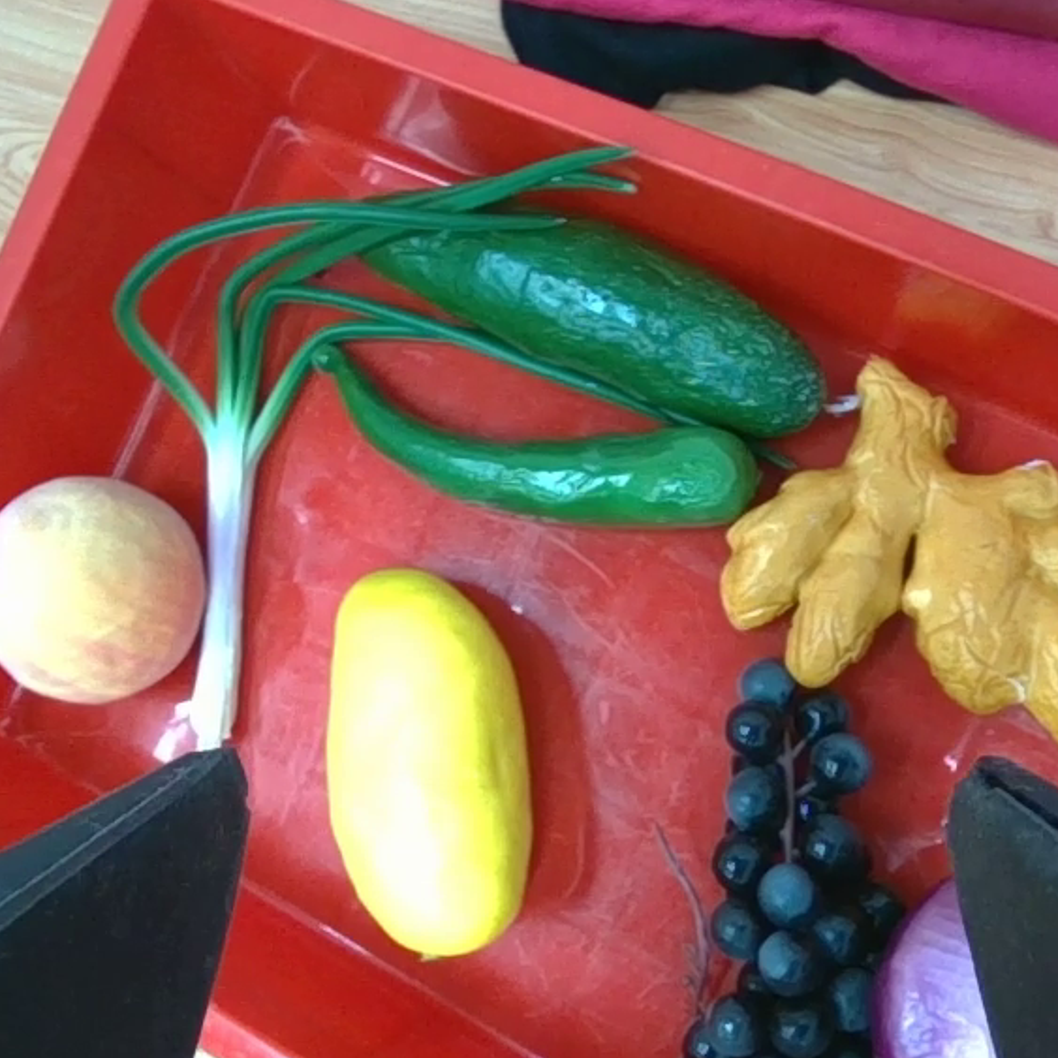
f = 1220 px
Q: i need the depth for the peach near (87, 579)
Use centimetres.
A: 37.7
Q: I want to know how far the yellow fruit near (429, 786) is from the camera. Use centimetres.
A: 35.4
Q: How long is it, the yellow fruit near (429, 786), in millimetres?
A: 116
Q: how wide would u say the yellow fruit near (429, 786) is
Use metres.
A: 0.060
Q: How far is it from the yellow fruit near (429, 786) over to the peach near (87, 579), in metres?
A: 0.128
